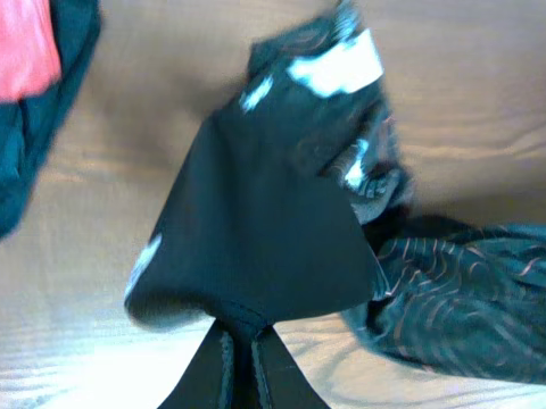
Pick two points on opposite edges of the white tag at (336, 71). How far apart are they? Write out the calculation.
Real size: about 5.3 cm
Edge pixels: (328, 51), (345, 92)
Size in the image = sqrt((345 - 328)^2 + (92 - 51)^2) = 44 px
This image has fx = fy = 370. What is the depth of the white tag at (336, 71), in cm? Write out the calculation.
Depth = focal length * real size / size in the image = 370 * 5.3 / 44 = 44.6 cm
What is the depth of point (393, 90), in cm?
45.0
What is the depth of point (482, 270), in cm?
39.7
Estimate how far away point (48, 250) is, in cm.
33.2
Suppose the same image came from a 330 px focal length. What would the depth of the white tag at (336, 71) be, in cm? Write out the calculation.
Depth = focal length * real size / size in the image = 330 * 5.3 / 44 = 39.8 cm
